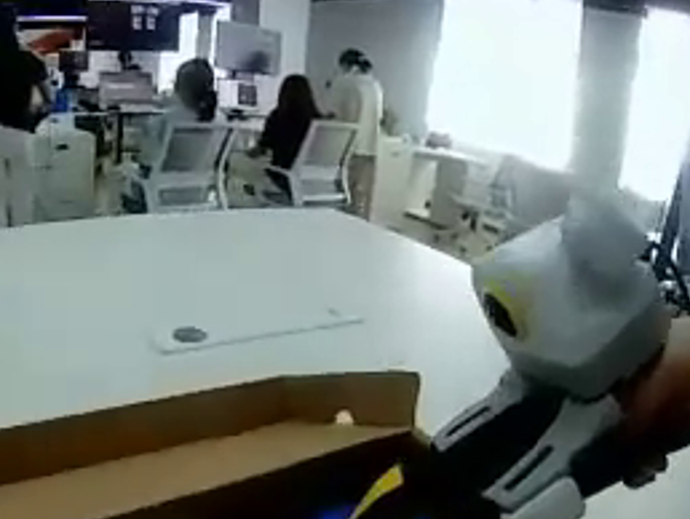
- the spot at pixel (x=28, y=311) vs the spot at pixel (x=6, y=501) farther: spot at pixel (x=28, y=311)
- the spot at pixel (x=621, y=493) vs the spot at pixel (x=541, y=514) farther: spot at pixel (x=621, y=493)
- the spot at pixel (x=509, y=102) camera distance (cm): 490
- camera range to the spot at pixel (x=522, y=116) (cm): 482
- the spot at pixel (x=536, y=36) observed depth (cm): 466
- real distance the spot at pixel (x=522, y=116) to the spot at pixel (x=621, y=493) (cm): 480
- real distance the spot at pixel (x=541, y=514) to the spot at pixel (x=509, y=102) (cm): 517
